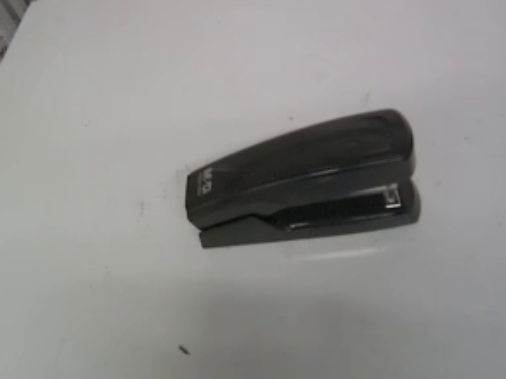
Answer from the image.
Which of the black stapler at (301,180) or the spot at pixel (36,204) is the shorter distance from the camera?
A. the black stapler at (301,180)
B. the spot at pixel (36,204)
A. the black stapler at (301,180)
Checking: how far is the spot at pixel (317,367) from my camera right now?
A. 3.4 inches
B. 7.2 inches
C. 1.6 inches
B. 7.2 inches
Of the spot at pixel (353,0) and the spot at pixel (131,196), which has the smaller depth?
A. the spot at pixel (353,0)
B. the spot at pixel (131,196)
B. the spot at pixel (131,196)
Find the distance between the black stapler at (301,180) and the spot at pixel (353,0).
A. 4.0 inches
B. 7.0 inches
B. 7.0 inches
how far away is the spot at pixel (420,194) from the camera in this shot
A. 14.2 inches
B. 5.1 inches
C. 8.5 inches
C. 8.5 inches
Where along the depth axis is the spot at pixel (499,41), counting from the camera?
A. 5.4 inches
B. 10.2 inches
B. 10.2 inches
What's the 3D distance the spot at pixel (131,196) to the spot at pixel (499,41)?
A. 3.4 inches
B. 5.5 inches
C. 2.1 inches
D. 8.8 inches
D. 8.8 inches
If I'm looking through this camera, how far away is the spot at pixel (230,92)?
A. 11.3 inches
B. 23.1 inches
A. 11.3 inches
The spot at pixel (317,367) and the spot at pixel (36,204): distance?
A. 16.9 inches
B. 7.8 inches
B. 7.8 inches
